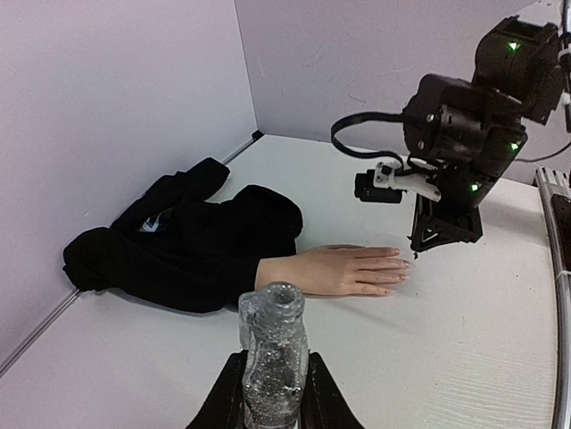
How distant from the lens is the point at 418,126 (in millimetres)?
223

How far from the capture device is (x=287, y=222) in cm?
49.5

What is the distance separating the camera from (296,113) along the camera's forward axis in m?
0.773

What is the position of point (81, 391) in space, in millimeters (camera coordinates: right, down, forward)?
(-267, 249, 301)

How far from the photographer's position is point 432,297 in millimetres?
356

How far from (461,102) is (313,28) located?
0.532m

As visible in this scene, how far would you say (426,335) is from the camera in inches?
12.46

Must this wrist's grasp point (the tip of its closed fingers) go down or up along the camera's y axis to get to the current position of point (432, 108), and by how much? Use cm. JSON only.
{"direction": "up", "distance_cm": 12.9}

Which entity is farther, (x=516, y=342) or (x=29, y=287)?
(x=29, y=287)

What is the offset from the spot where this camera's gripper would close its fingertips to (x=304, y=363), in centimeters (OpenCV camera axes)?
(0.7, -0.9, -1.7)

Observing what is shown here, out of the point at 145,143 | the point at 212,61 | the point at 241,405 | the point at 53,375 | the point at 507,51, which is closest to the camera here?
the point at 241,405

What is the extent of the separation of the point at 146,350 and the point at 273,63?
0.688m

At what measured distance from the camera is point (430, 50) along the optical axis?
0.508 metres

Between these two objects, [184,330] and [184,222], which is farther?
[184,222]

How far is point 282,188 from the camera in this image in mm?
605

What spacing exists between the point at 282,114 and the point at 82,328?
686 mm

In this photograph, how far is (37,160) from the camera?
1.235ft

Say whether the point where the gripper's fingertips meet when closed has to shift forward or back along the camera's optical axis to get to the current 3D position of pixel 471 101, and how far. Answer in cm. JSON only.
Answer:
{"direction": "forward", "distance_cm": 10.1}

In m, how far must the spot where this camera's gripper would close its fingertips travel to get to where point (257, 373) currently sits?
0.023

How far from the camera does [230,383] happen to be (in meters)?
0.070

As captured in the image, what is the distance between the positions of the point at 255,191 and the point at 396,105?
0.376 metres

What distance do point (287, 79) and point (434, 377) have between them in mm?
701

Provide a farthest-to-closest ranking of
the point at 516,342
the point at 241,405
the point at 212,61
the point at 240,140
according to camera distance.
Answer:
the point at 240,140 → the point at 212,61 → the point at 516,342 → the point at 241,405

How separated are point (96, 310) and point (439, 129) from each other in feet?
1.703

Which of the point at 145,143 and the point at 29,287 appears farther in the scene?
the point at 145,143

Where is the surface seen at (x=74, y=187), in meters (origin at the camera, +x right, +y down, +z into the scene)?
(-0.354, -0.037, 0.448)

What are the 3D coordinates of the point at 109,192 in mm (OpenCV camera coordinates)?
(-317, -30, 513)
